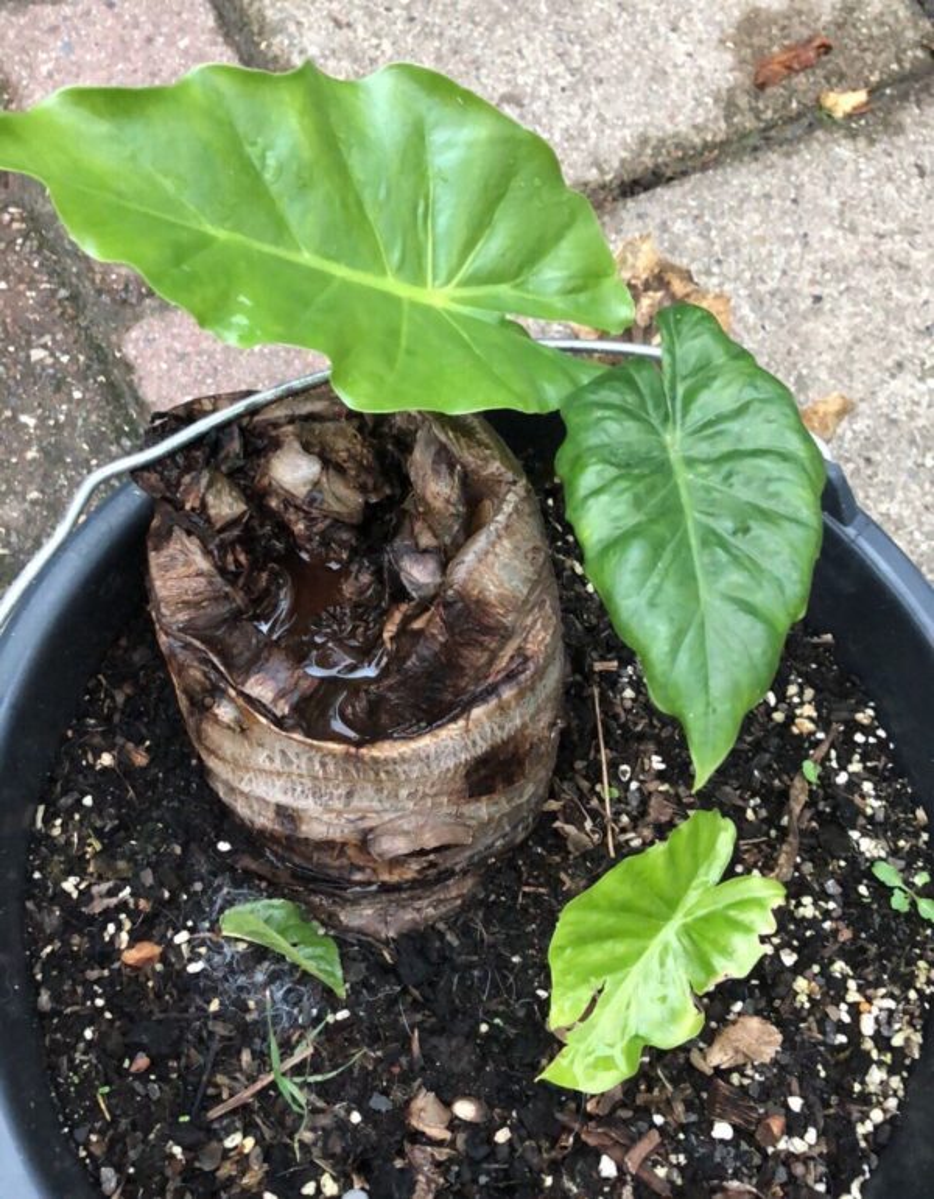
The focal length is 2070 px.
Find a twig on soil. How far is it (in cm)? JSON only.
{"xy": [604, 771], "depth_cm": 68.1}
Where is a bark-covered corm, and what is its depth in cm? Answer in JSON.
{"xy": [361, 642], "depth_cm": 60.9}
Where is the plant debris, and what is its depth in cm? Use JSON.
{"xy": [790, 61], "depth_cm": 87.7}
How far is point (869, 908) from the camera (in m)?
0.667
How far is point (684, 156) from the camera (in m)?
0.863
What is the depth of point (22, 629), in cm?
62.3
